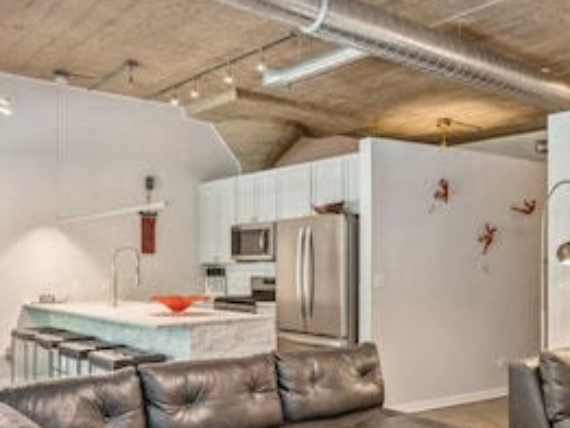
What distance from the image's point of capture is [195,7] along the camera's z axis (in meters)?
4.91

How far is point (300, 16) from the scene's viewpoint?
4067 mm

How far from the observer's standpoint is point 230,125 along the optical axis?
839 cm

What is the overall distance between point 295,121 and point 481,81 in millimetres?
3315

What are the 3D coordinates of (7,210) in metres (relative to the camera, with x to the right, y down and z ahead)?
(-3.05, -0.03, 6.70)

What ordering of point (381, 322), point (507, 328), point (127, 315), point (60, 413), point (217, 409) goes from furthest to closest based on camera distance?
point (507, 328)
point (381, 322)
point (127, 315)
point (217, 409)
point (60, 413)

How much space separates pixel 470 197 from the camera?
6572 millimetres

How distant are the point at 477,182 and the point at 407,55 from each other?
223 cm

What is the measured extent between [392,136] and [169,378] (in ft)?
23.1

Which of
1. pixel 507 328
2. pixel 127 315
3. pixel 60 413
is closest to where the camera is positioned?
pixel 60 413

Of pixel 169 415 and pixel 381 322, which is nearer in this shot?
pixel 169 415

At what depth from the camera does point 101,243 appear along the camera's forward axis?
738 centimetres

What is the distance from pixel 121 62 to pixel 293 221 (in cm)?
230

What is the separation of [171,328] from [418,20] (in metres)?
3.11

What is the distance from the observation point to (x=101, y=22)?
17.0 ft

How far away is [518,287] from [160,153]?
4.48 metres

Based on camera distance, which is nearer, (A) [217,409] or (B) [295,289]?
(A) [217,409]

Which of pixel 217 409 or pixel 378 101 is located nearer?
pixel 217 409

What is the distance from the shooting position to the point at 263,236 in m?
7.14

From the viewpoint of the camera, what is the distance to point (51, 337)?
562cm

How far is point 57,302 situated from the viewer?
6.77 m

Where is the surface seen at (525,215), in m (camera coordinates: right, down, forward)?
(2.54, 0.05, 7.09)

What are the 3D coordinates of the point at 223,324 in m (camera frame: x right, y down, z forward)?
(-0.45, 0.81, 4.48)
